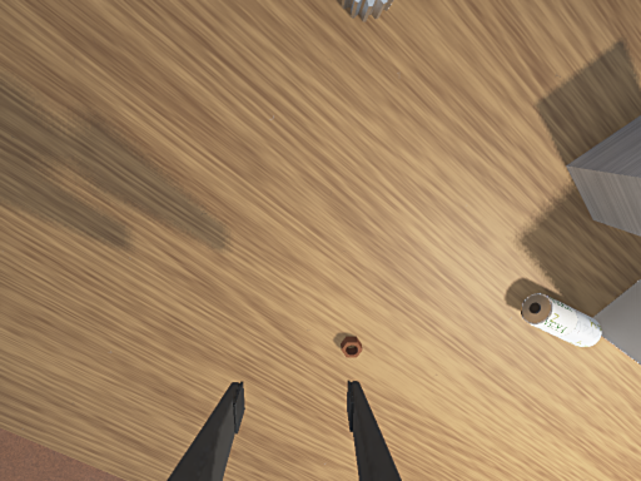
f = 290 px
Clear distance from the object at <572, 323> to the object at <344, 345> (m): 0.13
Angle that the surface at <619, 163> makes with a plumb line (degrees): 0
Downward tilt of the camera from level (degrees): 68
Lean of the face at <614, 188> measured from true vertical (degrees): 0
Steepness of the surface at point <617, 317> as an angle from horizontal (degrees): 90
